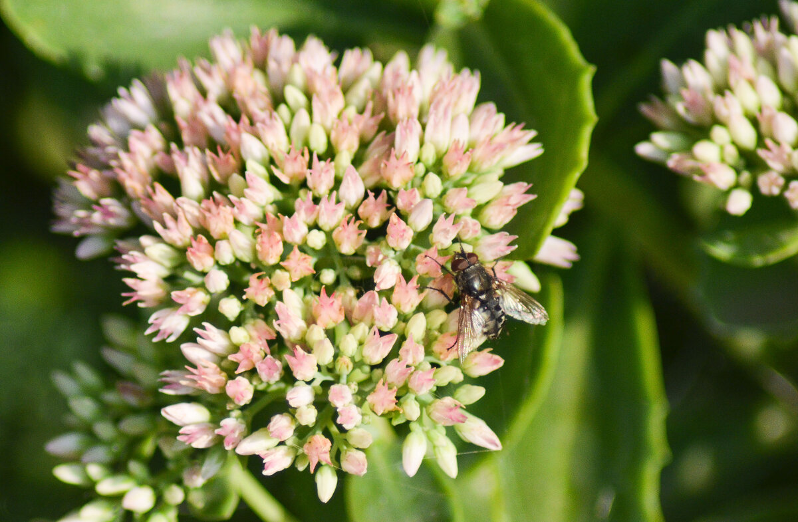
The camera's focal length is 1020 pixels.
which farther the spot at pixel 334,24 or the white flower bud at pixel 444,453	spot at pixel 334,24
depth of the pink flower bud at pixel 186,413 (cm)	9.8
the fly at pixel 486,302 depth (cm)	9.8
camera depth of the spot at pixel 113,304 (cm)	12.9
direct distance the white flower bud at pixel 444,453–the pink flower bud at pixel 186,413 (cm)	2.5
the fly at pixel 486,302 / the spot at pixel 156,431 distance (cm)	3.8
camera range to the spot at pixel 156,431 (cm)	10.8
